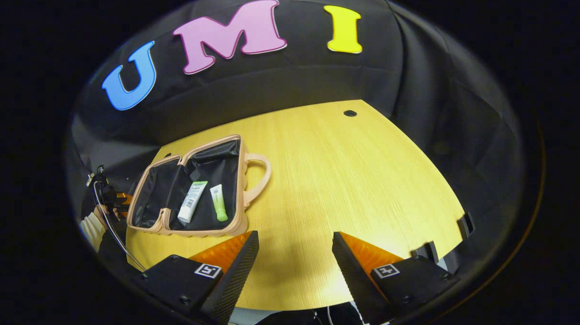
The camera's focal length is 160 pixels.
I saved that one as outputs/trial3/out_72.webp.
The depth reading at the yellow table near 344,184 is 0.347 metres.
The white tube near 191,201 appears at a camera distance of 0.345 metres.
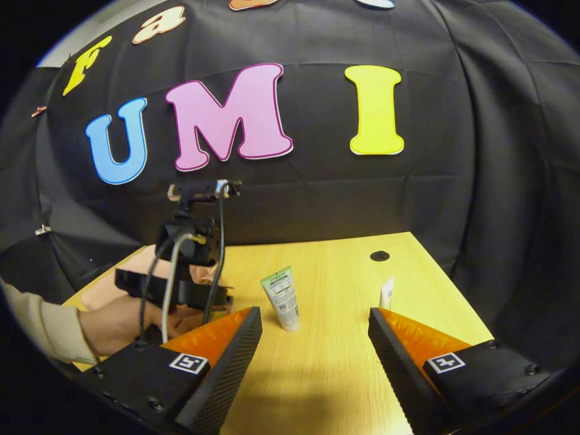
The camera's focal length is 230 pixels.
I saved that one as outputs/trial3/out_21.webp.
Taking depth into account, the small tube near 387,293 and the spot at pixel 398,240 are 0.406 metres apart.
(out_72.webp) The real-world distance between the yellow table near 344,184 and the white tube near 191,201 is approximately 0.402 metres.
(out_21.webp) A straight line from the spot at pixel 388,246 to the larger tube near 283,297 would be 0.430 metres long.
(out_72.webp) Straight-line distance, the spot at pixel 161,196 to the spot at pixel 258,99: 0.531 metres.
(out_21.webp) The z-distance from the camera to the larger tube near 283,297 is 0.336 metres.
